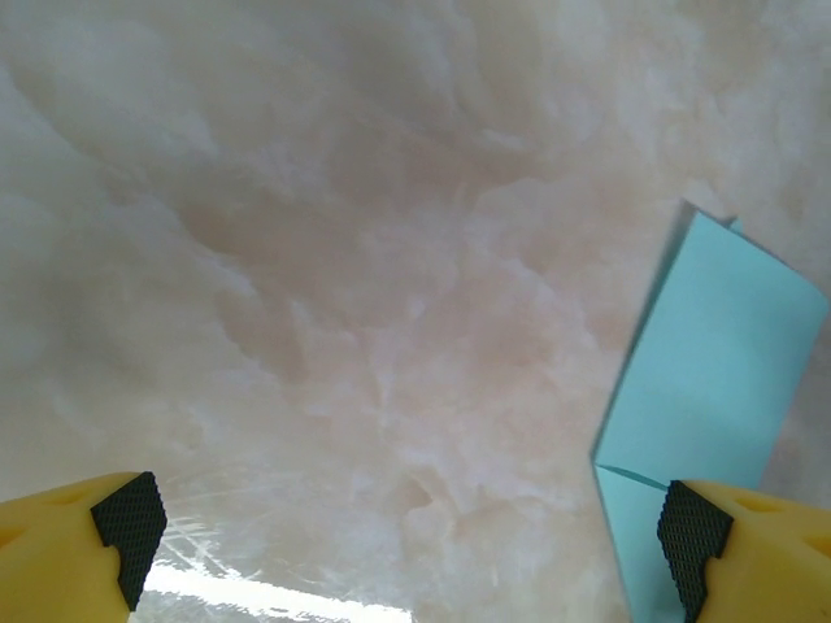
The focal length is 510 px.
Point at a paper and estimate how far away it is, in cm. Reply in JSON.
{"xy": [710, 377], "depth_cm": 20.0}
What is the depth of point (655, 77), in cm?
17.1
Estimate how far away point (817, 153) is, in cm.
21.1
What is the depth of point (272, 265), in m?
0.13
